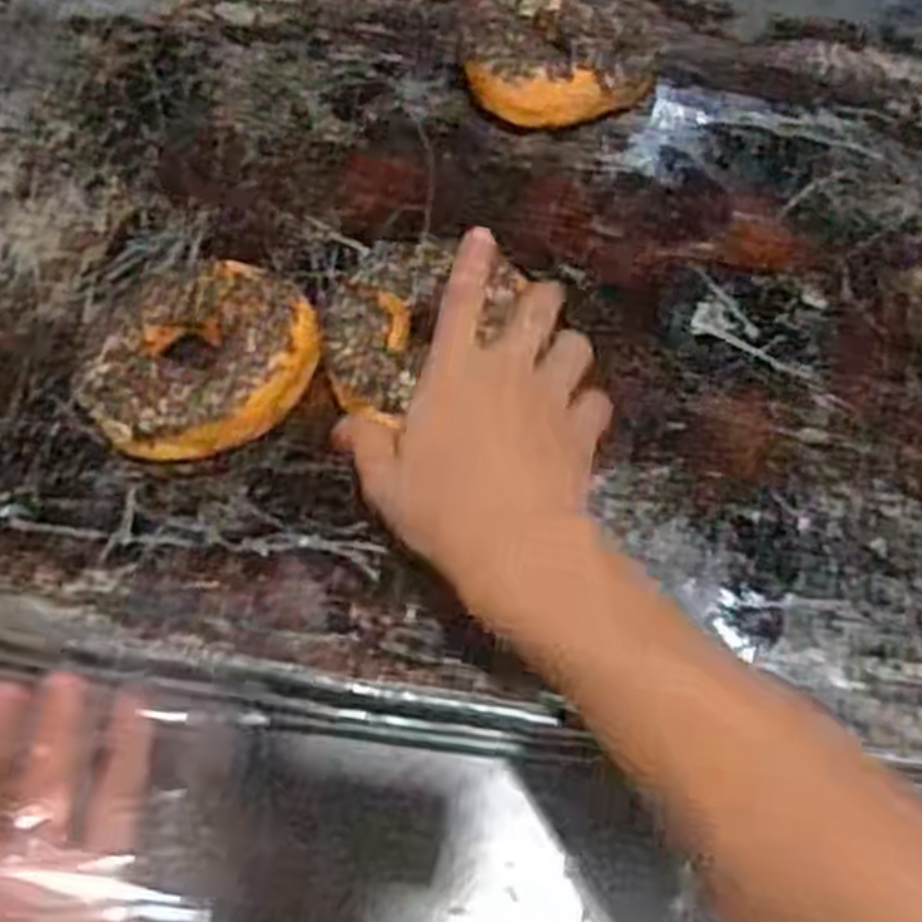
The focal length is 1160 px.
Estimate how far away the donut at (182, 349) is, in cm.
51.4
